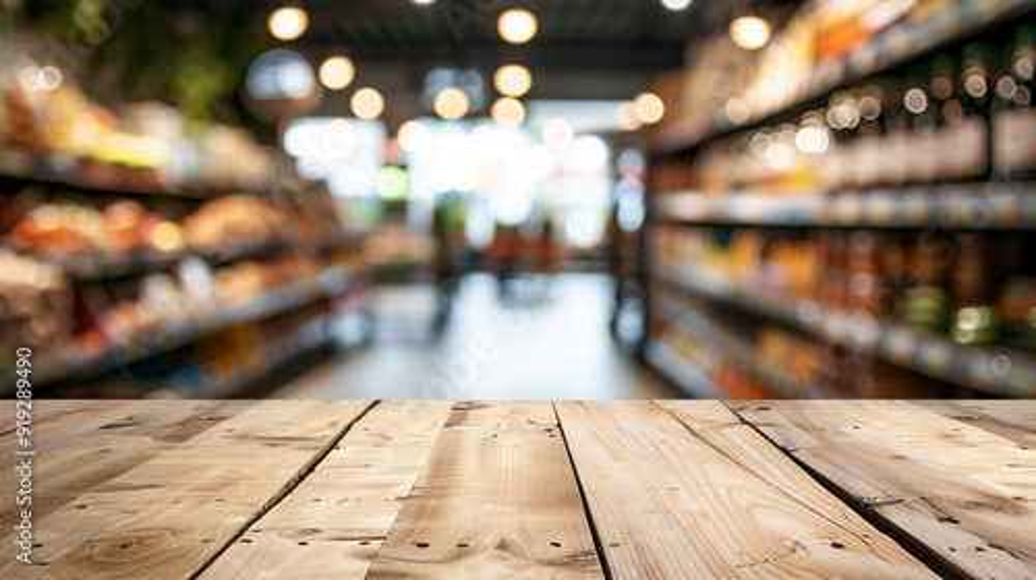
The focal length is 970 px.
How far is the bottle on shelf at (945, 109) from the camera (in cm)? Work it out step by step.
Opposite edges: (943, 54), (949, 178)
Real span ≈ 36.9 cm
Span in the image = √((949 - 943)² + (178 - 54)²) = 124 px
Depth = focal length × real span / span in the image = 970 × 36.9 / 124 = 288.7 cm
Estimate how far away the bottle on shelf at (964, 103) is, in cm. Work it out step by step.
Opposite edges: (969, 44), (964, 178)
Real span ≈ 36.1 cm
Span in the image = √((969 - 964)² + (178 - 44)²) = 134 px
Depth = focal length × real span / span in the image = 970 × 36.1 / 134 = 261.3 cm
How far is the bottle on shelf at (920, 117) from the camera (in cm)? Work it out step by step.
Opposite edges: (919, 65), (925, 181)
Real span ≈ 35.9 cm
Span in the image = √((925 - 919)² + (181 - 65)²) = 116 px
Depth = focal length × real span / span in the image = 970 × 35.9 / 116 = 300.2 cm
